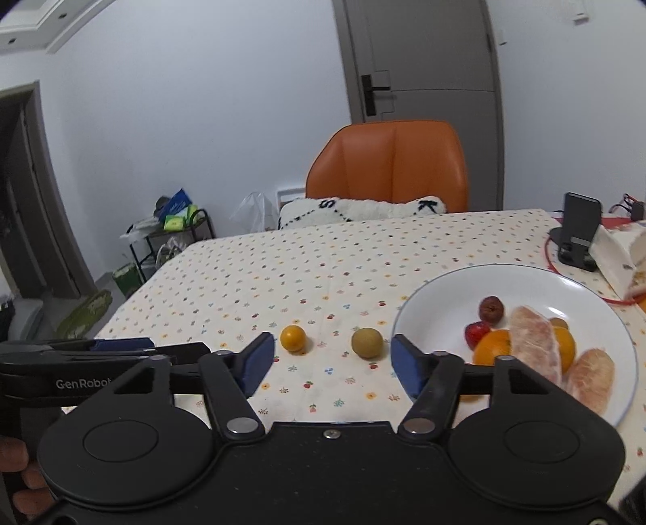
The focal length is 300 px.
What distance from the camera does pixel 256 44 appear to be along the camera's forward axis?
52.83 inches

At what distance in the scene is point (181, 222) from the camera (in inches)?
66.76

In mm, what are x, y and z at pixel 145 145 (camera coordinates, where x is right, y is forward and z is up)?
(-1292, 1669, 837)

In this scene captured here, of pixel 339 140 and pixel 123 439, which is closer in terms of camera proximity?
pixel 123 439

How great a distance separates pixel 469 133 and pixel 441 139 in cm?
103.0

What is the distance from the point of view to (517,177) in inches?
53.83

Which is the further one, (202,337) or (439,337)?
(202,337)

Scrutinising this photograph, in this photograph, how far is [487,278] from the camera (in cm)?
26.7

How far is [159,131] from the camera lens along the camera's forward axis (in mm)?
1622

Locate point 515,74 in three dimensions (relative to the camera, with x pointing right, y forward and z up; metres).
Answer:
(0.926, 1.086, 0.972)

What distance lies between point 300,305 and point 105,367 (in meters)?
0.235

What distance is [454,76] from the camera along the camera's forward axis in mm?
1322

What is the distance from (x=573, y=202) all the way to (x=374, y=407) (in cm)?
38.6

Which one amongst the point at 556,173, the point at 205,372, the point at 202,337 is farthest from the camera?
the point at 556,173

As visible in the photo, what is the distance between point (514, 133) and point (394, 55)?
2.525 ft

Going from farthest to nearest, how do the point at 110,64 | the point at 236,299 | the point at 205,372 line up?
the point at 110,64 → the point at 236,299 → the point at 205,372

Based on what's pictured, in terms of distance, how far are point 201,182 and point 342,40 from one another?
4.028ft

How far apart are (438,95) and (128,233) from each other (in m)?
2.168

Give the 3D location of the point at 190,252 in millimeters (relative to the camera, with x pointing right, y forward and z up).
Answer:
(-273, 535, 27)

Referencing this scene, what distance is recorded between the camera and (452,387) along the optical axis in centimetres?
7.2

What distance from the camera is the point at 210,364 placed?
85 millimetres

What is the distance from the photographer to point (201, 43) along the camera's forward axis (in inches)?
52.41

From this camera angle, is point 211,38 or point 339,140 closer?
point 339,140
